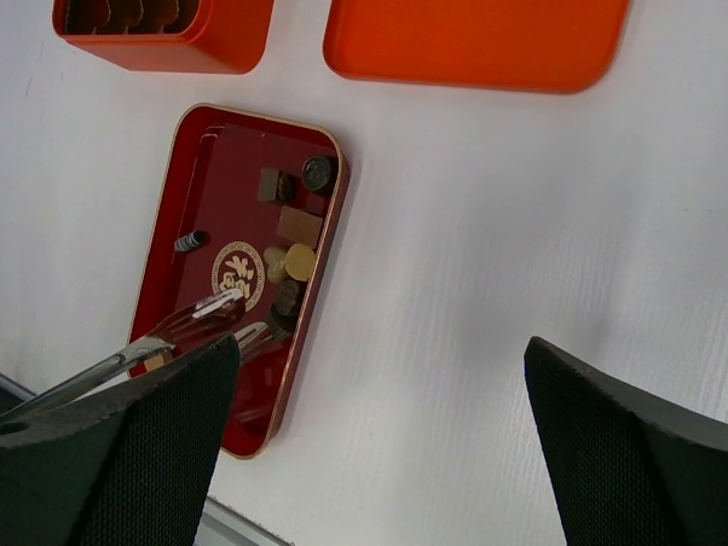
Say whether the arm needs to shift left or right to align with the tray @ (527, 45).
right
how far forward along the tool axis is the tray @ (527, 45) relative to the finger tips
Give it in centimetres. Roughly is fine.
19 centimetres
